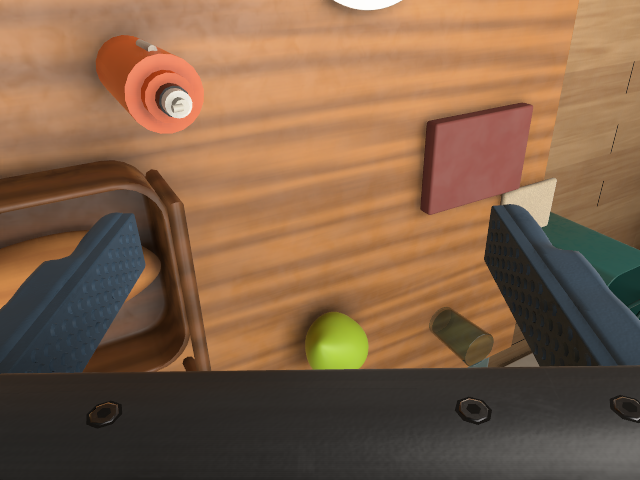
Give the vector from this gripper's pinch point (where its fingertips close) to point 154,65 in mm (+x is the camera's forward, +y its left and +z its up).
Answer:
(265, 136, 145)

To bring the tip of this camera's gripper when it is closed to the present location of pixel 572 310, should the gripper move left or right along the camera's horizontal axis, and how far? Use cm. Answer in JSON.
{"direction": "right", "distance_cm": 5.6}

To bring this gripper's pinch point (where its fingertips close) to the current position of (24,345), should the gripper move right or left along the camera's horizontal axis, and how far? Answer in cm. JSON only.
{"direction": "left", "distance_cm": 5.8}

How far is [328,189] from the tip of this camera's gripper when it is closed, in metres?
0.625

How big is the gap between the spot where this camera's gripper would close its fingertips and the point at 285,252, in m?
0.631

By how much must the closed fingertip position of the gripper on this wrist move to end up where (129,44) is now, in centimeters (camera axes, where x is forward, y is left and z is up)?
(32.7, 18.0, 18.6)

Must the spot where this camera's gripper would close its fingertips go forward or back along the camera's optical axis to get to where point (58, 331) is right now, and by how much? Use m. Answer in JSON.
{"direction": "back", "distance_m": 0.050}

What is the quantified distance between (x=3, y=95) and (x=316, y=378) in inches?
23.07

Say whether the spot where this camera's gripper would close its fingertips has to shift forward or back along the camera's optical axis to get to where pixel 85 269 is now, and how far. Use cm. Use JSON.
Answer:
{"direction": "back", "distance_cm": 3.3}

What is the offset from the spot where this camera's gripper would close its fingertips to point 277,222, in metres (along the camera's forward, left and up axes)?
(0.599, 0.061, 0.025)

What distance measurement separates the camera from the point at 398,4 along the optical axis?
28.06 inches

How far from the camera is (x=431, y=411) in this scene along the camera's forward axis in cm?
6.9

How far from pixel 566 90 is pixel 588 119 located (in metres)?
0.242

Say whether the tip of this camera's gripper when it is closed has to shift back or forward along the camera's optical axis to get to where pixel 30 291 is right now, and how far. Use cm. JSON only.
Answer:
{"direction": "back", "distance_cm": 4.3}

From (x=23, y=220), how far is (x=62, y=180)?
83 millimetres

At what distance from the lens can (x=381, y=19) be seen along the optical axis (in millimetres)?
709

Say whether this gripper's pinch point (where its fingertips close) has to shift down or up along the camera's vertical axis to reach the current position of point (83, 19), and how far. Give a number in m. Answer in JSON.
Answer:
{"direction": "up", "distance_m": 0.231}

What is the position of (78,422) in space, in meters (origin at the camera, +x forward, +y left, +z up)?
(0.069, 0.033, -0.025)

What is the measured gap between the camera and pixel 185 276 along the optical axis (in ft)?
1.678

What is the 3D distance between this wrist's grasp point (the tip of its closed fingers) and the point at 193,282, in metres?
0.379
